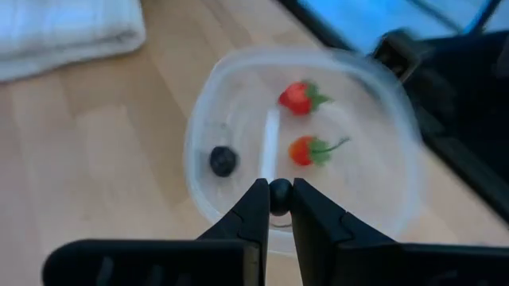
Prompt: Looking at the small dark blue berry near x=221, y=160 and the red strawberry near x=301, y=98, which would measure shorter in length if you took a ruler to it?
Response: The small dark blue berry

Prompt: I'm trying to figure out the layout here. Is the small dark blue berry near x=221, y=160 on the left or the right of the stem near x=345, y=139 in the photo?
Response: Left

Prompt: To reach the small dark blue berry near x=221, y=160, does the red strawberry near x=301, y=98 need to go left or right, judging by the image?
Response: Left

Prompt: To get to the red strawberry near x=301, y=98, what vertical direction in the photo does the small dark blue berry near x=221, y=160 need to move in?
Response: Up

